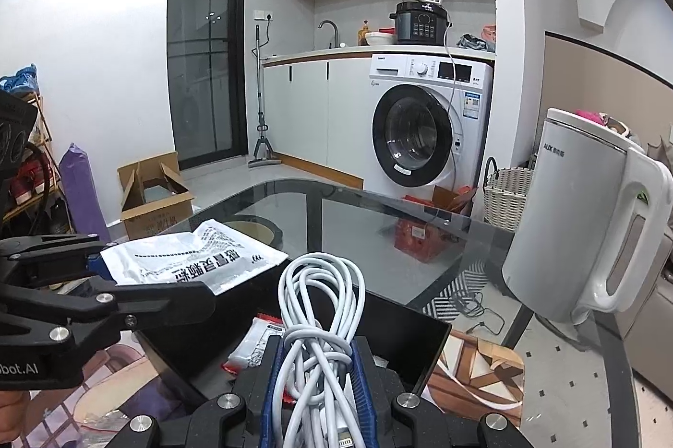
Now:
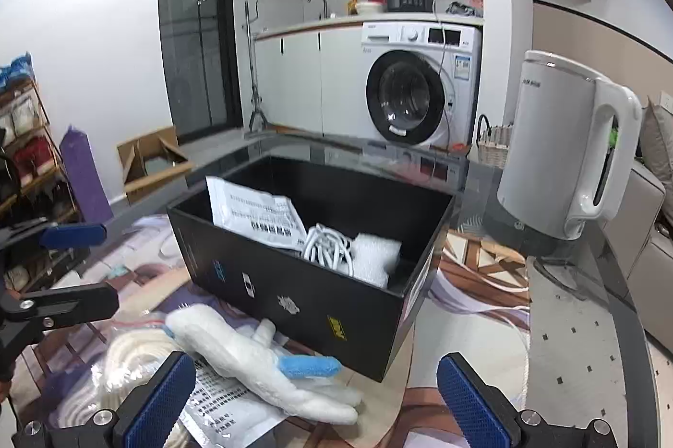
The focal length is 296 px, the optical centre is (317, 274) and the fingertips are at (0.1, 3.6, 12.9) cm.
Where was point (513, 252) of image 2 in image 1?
[512, 353]
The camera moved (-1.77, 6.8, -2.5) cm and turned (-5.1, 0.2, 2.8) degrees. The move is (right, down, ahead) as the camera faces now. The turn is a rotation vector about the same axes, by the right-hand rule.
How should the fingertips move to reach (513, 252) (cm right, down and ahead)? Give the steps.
Same point in image 1: (512, 353)
Lens distortion: too large to triangulate
Depth by eye ≈ 25.8 cm
Right of the camera ≈ 20.4 cm
Down from the camera ≈ -2.3 cm
From the fingertips = (right, down, depth) − fingertips = (20.4, -2.3, 25.8) − (0.1, 3.6, 12.9) = (20.3, -5.9, 12.9) cm
Would closing now pinch that exact spot? no
